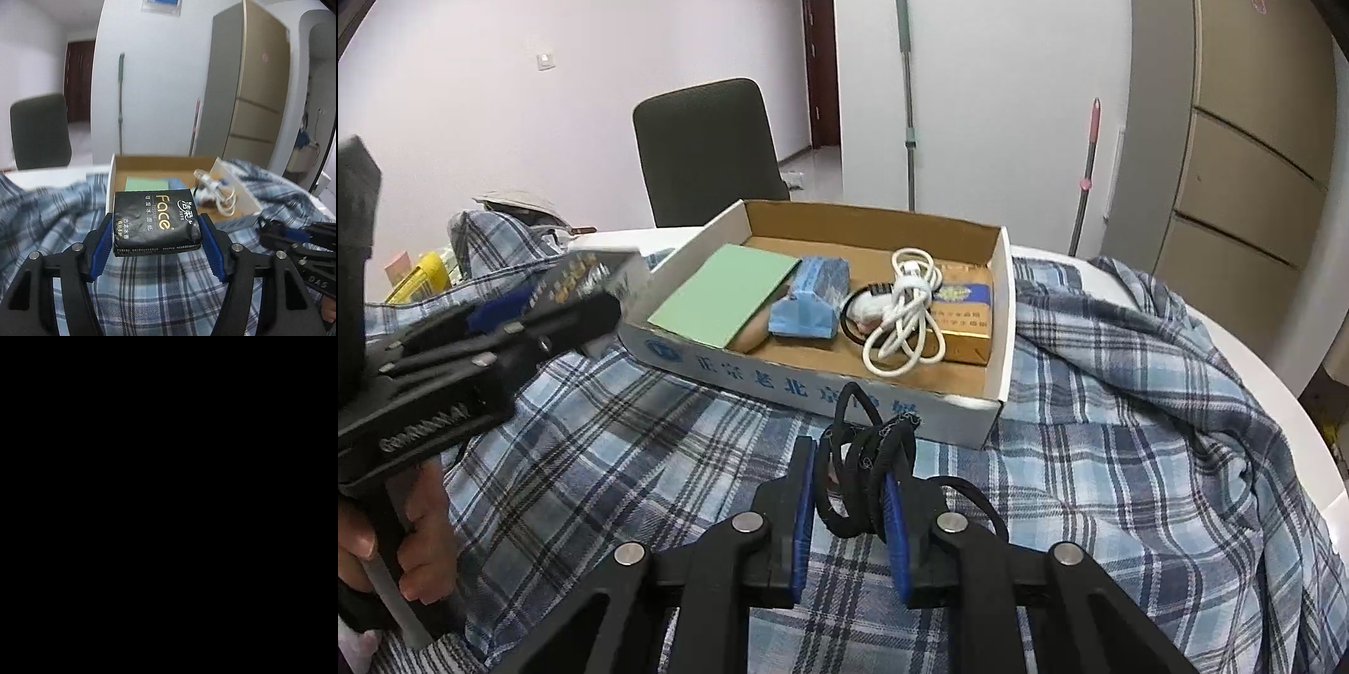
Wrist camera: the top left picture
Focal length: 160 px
Operator: How wide do my fingers need to spread to hold the black tissue pack @ column 156, row 220 (m)? Roughly is fine. Format: JSON
Robot: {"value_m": 0.06}
Operator: Work out how far the plaid shirt @ column 28, row 227 is from the camera's viewpoint. Give it in m. Roughly is fine. Format: JSON
Robot: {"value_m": 0.14}
